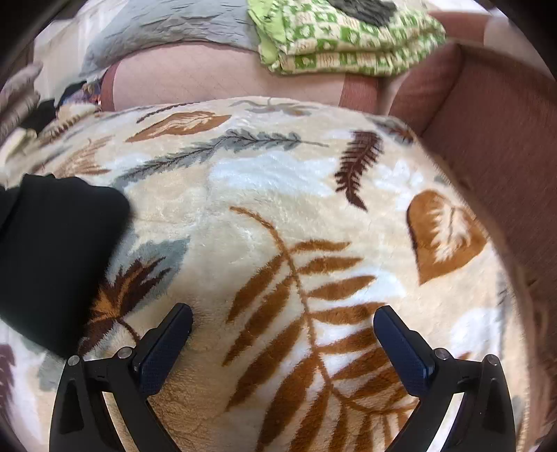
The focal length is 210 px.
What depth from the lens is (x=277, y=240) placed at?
0.13 metres

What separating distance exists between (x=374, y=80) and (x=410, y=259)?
0.49m

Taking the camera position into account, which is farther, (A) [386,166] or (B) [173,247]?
(A) [386,166]

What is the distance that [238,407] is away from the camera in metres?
0.07

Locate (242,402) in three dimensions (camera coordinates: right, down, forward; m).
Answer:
(-0.017, 0.069, 0.076)

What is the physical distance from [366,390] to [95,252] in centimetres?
18.5

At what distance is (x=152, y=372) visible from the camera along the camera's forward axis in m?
0.06

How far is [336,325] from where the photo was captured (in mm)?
108

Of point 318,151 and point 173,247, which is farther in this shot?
point 318,151

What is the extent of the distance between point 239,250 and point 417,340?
0.10 meters

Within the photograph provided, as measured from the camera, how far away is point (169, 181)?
173 millimetres

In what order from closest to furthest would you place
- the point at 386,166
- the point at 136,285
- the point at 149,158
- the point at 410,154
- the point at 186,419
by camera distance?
the point at 186,419
the point at 136,285
the point at 149,158
the point at 386,166
the point at 410,154

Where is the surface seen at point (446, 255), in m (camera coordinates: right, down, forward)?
(0.155, 0.008, 0.157)

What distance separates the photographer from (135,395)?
41mm

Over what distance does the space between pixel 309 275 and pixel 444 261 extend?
13.5cm

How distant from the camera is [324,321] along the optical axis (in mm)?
108

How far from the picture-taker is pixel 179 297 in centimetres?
10.6

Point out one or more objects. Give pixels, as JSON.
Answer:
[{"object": "black pants", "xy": [52, 250]}]
